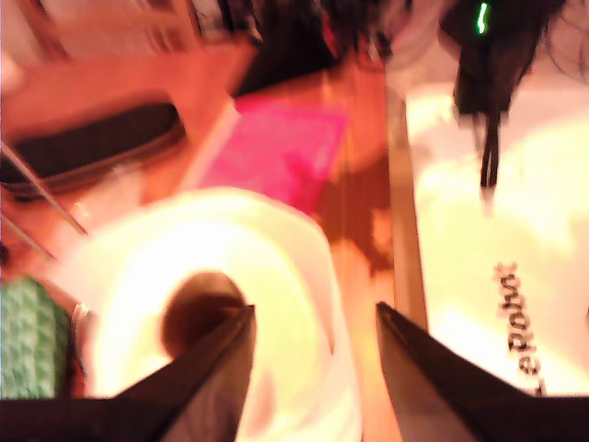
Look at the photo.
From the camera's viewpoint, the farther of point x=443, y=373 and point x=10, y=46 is point x=10, y=46.
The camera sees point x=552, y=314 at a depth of 0.358 m.
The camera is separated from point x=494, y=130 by 0.430 m.
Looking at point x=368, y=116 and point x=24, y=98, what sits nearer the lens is point x=368, y=116.
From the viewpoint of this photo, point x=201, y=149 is 0.544 m away.
